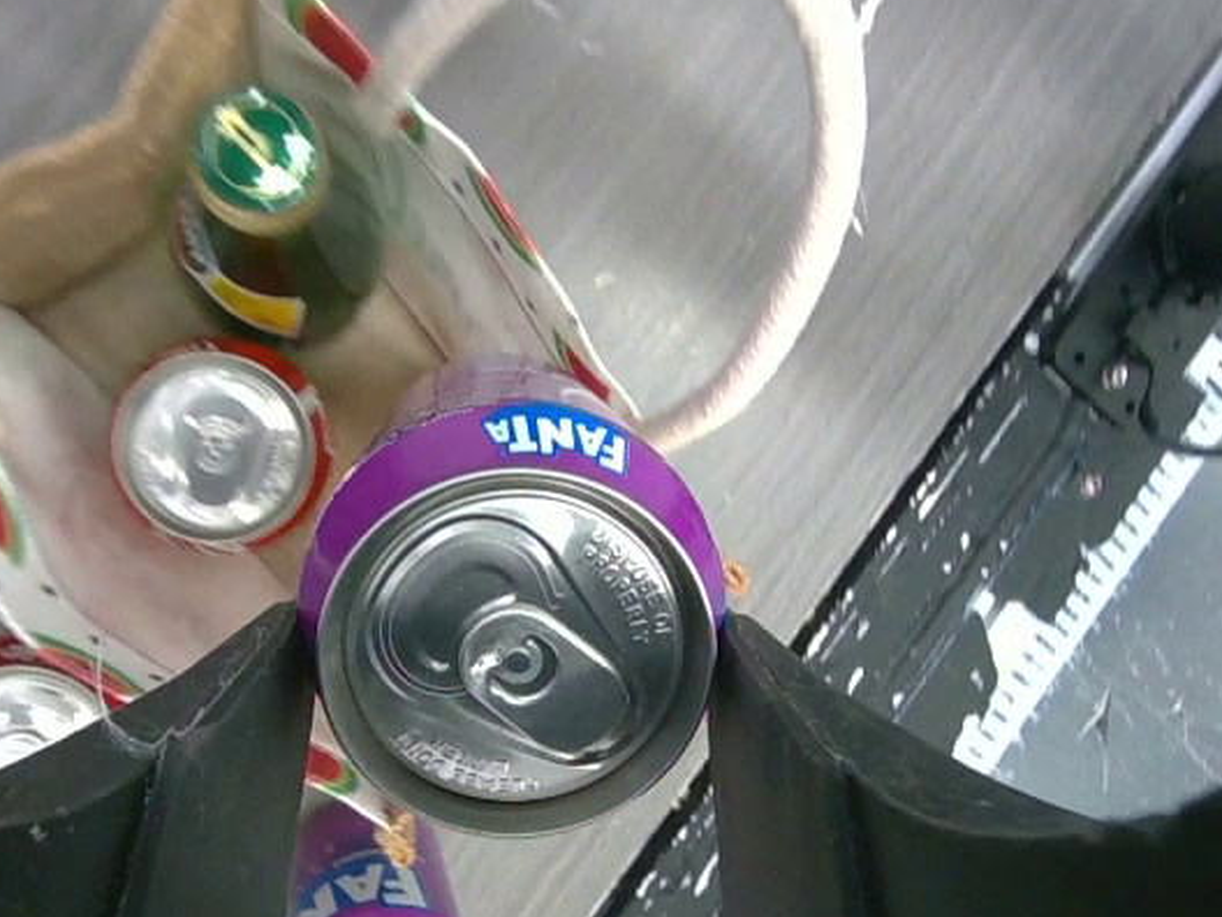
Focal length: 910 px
Judging by the image, how wide do you think the can near (510, 593) is (centimetres)? Best guess: 6.0 cm.
Quick one: depth of the canvas bag (centimetres)? Roughly 29.1 cm.
As seen in the photo, which lies farther from the camera: the can near (510, 593) or the green Perrier bottle? The green Perrier bottle, it's more distant.
